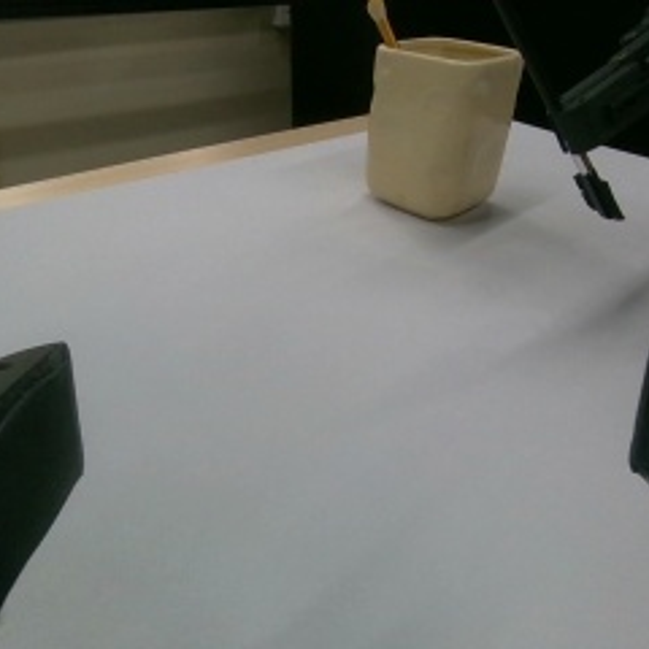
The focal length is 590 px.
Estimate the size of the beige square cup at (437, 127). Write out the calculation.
Actual size ~ 13.7 cm
Edge pixels: (423, 214), (453, 38)
Size in the image = sqrt((453 - 423)**2 + (214 - 38)**2) = 179 px
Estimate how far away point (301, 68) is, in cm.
139.4
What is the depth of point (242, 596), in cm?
18.5
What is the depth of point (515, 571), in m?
0.20
